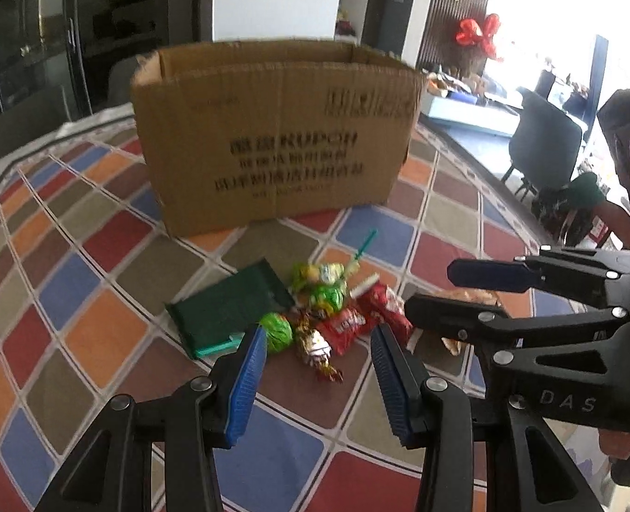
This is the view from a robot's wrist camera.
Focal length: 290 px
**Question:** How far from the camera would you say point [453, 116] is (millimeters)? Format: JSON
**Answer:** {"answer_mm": 2069}

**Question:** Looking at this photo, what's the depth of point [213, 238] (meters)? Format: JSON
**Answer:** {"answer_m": 0.250}

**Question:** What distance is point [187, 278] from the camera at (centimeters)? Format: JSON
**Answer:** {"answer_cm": 22.0}

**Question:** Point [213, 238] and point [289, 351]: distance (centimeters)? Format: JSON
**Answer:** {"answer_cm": 12.7}

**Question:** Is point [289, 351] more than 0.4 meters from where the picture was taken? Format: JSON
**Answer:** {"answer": false}

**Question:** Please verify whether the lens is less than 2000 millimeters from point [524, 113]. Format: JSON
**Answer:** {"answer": true}

